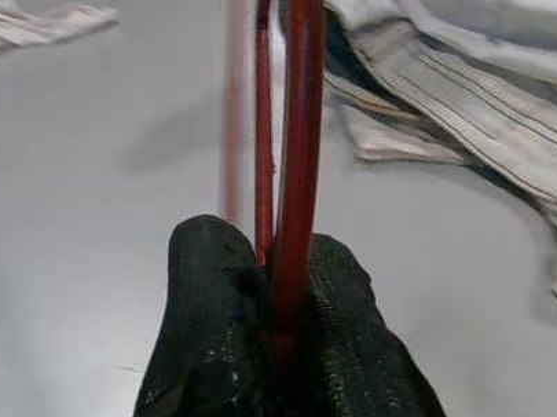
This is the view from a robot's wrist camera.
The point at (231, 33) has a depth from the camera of 504mm.
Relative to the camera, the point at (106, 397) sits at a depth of 200mm.
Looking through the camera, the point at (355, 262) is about 83mm away.
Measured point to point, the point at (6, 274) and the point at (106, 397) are 95mm apart.
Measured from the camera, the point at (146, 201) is 298mm away.
